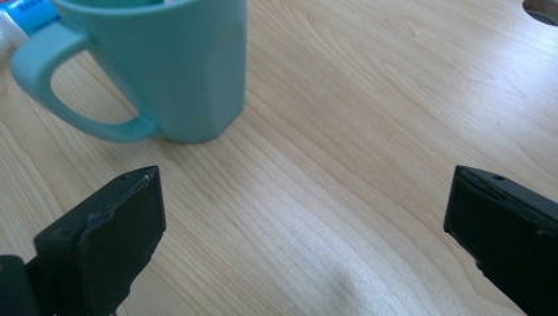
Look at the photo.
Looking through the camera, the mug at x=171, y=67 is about 0.13m away.
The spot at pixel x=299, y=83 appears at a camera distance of 0.22m.
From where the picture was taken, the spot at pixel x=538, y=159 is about 0.19m away.
